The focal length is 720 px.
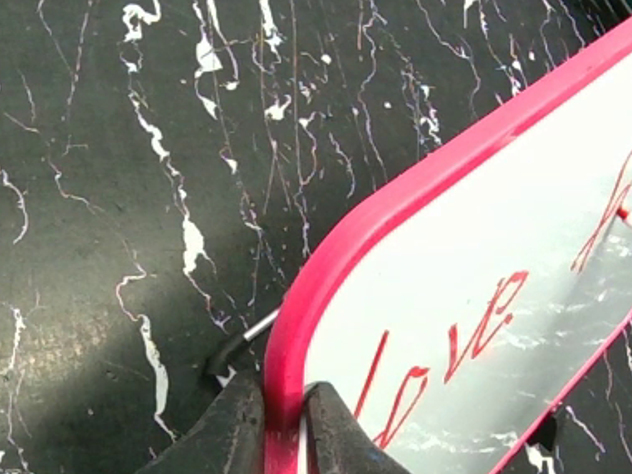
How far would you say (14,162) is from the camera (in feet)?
1.094

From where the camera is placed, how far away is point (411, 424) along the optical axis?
213mm

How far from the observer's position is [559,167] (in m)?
0.188

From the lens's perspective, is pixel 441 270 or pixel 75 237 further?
pixel 75 237

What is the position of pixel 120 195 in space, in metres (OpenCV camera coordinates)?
(-0.096, -0.020, 0.355)

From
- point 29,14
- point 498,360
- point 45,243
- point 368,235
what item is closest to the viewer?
point 368,235

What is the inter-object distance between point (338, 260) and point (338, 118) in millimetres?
326

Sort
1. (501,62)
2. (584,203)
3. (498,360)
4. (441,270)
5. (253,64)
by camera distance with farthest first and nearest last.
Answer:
(501,62)
(253,64)
(498,360)
(584,203)
(441,270)

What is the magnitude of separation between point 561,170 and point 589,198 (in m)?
0.046

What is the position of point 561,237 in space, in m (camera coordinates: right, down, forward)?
(0.077, 0.000, 0.228)

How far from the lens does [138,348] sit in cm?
33.8

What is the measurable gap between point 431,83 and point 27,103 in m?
0.261

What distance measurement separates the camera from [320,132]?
1.412 feet

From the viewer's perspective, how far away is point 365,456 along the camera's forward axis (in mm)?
97

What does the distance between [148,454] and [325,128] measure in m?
0.214

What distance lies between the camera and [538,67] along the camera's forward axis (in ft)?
1.823

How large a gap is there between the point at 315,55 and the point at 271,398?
344mm

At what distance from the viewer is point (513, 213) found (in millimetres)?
180

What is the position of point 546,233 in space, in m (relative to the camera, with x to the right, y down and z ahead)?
(0.068, -0.001, 0.215)

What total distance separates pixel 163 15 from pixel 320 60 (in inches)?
3.86

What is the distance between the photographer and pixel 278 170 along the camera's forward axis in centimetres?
40.8

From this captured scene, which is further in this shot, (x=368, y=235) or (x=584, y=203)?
(x=584, y=203)

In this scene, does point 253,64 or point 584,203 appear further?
point 253,64
